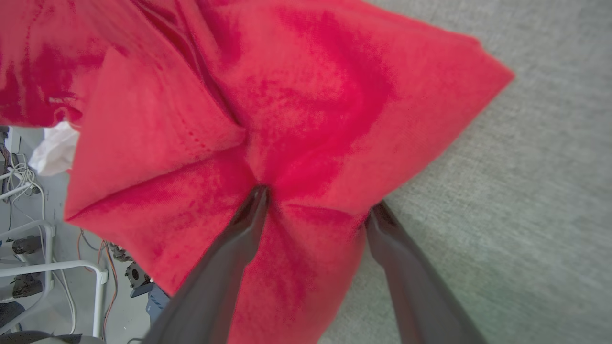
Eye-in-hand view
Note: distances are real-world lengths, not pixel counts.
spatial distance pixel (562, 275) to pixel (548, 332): 1.8 cm
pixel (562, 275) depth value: 6.4 cm
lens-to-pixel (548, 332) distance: 6.5 cm
